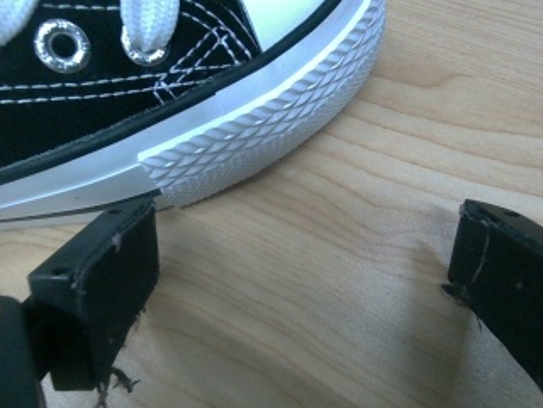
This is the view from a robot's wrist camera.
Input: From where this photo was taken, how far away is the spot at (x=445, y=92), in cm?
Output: 13.3 cm
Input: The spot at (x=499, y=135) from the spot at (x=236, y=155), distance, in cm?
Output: 9.2 cm
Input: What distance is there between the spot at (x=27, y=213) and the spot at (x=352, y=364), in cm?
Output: 9.2 cm
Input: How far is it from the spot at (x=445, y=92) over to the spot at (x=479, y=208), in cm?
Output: 6.6 cm
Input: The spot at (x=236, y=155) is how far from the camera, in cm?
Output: 9.4 cm
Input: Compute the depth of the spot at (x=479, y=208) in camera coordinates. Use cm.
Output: 8.5 cm
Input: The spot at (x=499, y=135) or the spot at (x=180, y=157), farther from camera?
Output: the spot at (x=499, y=135)
